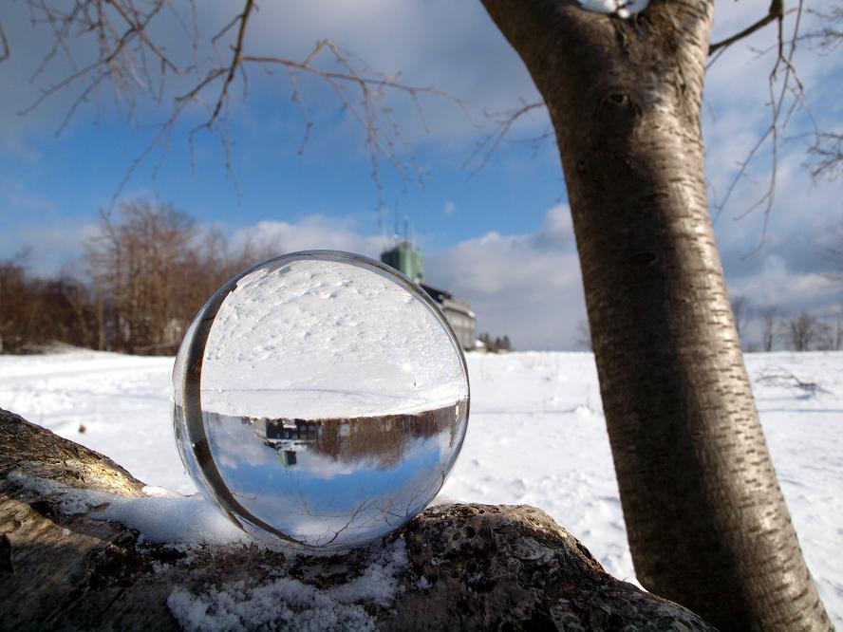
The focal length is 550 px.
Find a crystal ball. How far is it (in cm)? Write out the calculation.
Pixel: (321, 399)
Endpoints: (193, 478), (446, 322)
Span in the image = sqrt((446 - 193)**2 + (478 - 322)**2) = 297 px
True span ~ 8.0 cm
Distance = focal length * true span / span in the image = 550 * 8.0 / 297 = 14.8 cm
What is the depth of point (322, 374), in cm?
14.7
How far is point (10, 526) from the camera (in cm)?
14.3
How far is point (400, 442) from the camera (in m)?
0.148
